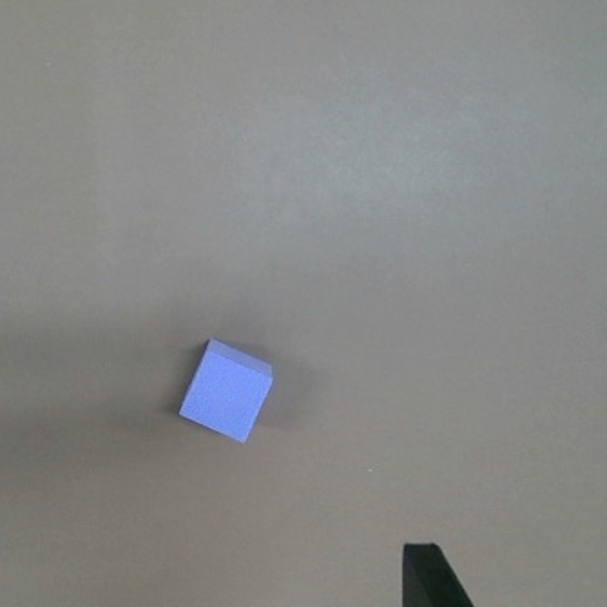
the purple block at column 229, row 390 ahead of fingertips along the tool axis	0.413 meters.
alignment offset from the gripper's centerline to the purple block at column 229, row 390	0.003 meters to the right, then 0.060 meters down.
